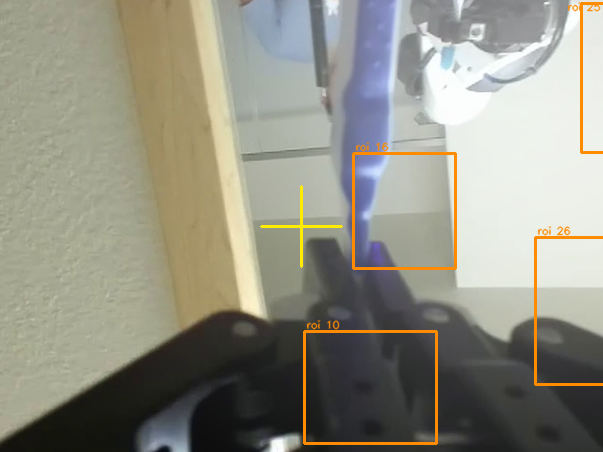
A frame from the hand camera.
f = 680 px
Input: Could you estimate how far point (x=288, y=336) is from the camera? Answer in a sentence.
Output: Point (x=288, y=336) is at a depth of 5.1 inches.
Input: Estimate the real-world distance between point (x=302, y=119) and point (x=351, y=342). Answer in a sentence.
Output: The vector from point (x=302, y=119) to point (x=351, y=342) has a length of 132.4 inches.
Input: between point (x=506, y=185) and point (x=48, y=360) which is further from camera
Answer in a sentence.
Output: Of the two, point (x=506, y=185) and point (x=48, y=360), the farther is point (x=506, y=185).
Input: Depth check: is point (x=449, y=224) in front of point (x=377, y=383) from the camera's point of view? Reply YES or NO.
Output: NO
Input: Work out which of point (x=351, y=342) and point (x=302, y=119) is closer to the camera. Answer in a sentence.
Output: Between point (x=351, y=342) and point (x=302, y=119), the one closer to the camera is point (x=351, y=342).
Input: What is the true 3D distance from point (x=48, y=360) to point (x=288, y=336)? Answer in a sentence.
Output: Going straight from point (x=48, y=360) to point (x=288, y=336) covers 20.1 inches.
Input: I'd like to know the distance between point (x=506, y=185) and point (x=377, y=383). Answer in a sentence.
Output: A straight line from point (x=506, y=185) to point (x=377, y=383) would be 102.1 inches long.
